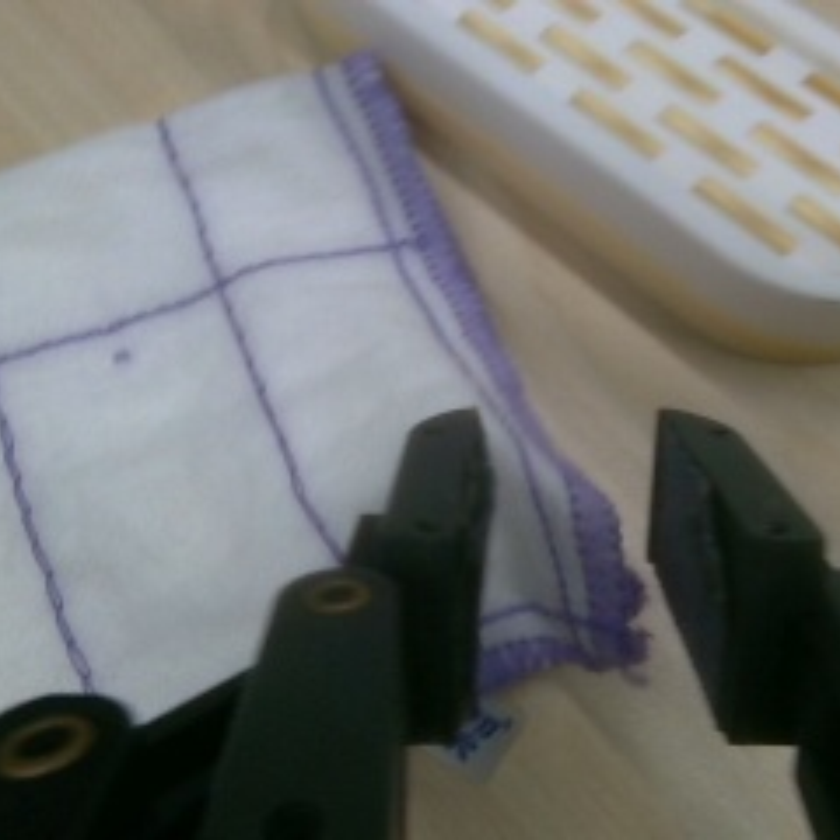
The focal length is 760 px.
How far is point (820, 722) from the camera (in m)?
0.068
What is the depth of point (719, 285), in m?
0.131
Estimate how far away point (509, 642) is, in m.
0.105
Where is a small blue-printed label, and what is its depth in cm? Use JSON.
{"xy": [474, 754], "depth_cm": 12.3}
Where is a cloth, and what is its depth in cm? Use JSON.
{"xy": [106, 362], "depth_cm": 14.7}
